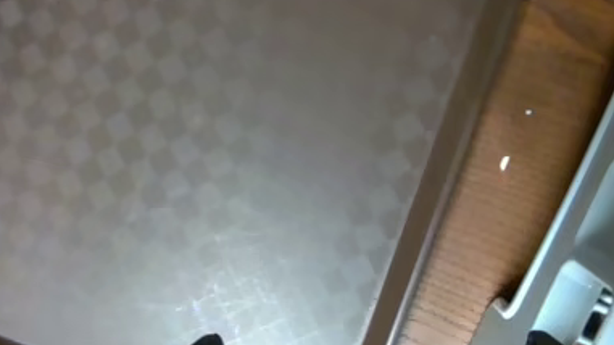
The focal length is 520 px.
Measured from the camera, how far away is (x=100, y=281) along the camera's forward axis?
274 mm

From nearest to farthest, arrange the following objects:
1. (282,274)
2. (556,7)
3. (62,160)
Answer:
(556,7) < (282,274) < (62,160)

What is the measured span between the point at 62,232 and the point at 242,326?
104mm

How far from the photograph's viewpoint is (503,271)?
0.757 ft

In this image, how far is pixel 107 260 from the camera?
273 mm

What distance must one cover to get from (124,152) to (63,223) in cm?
5.0

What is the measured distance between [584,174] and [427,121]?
0.072 metres

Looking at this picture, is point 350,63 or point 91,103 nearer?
point 350,63

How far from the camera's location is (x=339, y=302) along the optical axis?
0.247 meters

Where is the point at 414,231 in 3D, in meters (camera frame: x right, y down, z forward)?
(0.050, 0.027, 0.236)

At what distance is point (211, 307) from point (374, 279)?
0.269 ft

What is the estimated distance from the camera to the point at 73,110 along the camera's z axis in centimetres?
27.2

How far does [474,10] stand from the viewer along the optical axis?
227 mm

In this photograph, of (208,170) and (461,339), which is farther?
(208,170)

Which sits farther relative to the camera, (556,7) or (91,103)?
(91,103)

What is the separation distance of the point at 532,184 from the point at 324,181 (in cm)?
9.5

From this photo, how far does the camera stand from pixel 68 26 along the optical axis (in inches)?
10.63

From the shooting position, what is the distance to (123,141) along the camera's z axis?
0.267 m

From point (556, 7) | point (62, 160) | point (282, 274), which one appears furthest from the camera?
point (62, 160)

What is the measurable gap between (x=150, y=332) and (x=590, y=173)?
21.7cm

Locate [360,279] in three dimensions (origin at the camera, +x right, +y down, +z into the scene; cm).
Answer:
(2.6, 5.1, 24.5)

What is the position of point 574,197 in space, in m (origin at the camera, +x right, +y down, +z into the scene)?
(0.101, 0.009, 0.187)

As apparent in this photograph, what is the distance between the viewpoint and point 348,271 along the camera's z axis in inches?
9.67
